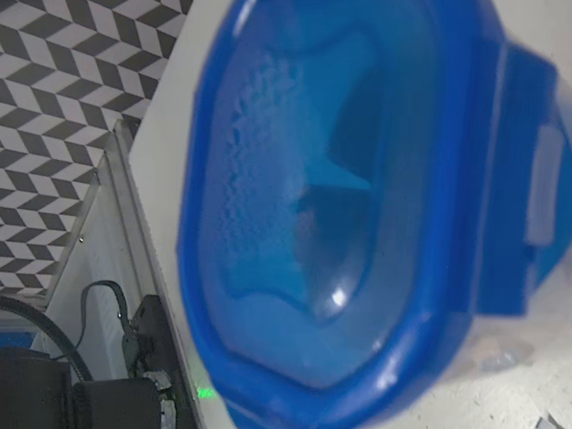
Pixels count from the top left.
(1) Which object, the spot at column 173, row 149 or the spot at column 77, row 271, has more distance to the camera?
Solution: the spot at column 77, row 271
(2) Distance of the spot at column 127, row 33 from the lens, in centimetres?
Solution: about 57.2 cm
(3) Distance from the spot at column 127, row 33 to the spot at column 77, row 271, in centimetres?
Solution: about 26.8 cm
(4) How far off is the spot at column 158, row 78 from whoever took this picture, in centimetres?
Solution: about 60.6 cm
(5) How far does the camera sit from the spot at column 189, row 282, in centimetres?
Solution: about 11.4 cm
